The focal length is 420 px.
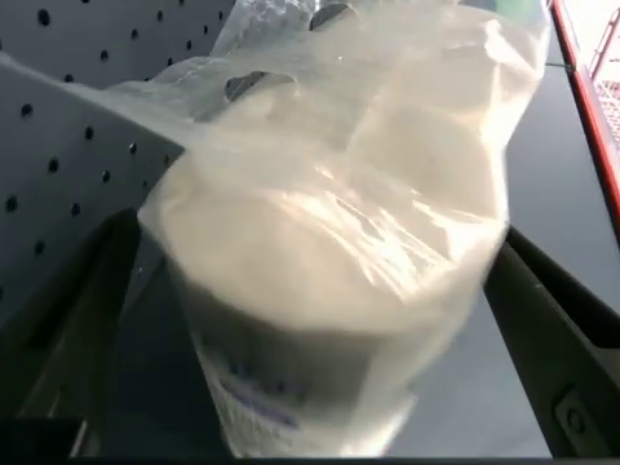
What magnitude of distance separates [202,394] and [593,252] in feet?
0.87

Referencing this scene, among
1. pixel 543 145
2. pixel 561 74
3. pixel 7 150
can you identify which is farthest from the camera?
pixel 561 74

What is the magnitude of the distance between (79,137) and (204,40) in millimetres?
136

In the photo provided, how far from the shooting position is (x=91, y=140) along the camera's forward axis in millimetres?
201

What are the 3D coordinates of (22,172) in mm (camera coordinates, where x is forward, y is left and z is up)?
(165, 119, 25)

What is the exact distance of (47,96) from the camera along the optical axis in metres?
0.17

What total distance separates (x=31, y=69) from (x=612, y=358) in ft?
0.67

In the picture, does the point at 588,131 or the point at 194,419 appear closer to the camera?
the point at 194,419

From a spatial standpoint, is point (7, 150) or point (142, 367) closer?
point (7, 150)

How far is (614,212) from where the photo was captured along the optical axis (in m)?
0.32

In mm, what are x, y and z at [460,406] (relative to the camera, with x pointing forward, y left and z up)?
(222, -76, -89)

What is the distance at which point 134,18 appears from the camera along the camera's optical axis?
218mm

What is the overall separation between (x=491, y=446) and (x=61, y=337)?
0.21 metres

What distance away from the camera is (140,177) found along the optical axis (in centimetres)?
24.7

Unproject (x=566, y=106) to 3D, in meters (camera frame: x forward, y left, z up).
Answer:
(0.426, -0.241, 0.119)

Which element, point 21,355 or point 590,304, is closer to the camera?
point 21,355

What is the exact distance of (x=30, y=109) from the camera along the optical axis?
6.43 inches

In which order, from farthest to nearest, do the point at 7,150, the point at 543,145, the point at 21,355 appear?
1. the point at 543,145
2. the point at 7,150
3. the point at 21,355

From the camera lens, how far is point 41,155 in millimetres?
173

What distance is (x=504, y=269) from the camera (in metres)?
0.11

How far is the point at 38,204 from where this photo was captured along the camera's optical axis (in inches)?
6.95

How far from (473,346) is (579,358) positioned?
17.1 centimetres
